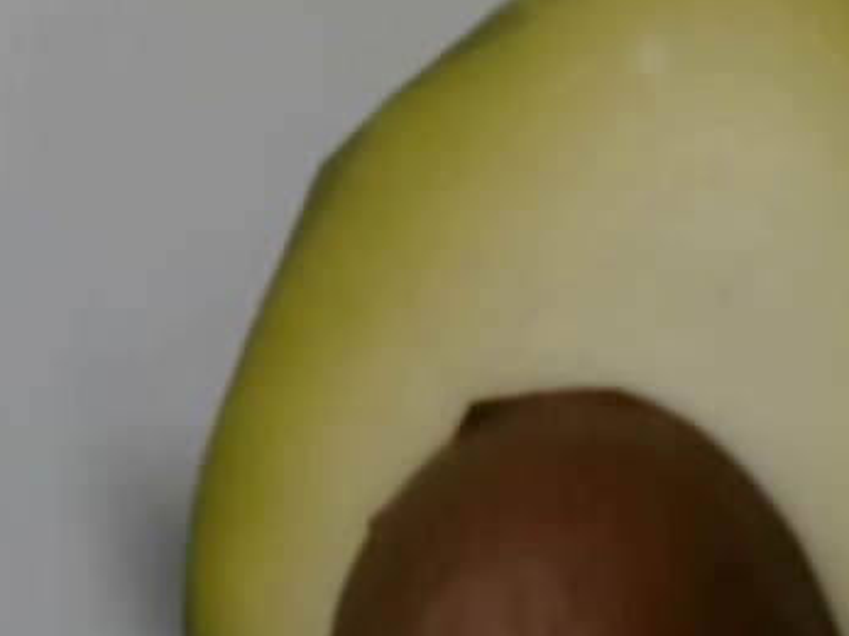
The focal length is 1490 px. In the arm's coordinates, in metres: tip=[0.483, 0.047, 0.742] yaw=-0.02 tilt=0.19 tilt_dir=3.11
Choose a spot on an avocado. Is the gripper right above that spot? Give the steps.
Avocado: pixel (705, 211)
Where the gripper would land: (495, 485)
Error right in the picture ≈ 0.015 m
Error up in the picture ≈ 0.027 m
Picture right, in the arm's axes = (cos(yaw), sin(yaw)) = (cos(-0.02), sin(-0.02)) = (1.000, -0.020)
Picture up, in the arm's axes = (-sin(yaw), cos(yaw)) = (0.020, 1.000)
Move = error right × picture right + error up × picture up = 0.015 × (1.000, -0.020) + 0.027 × (0.020, 1.000) = (0.016, 0.027) m
Goal = tip + move = (0.483, 0.047) + (0.016, 0.027) = (0.499, 0.074) m
Distance to move = √(0.016² + 0.027²) = 0.031 m
Lined up (within 0.02 m)? 0.031 ≥ 0.02, so no
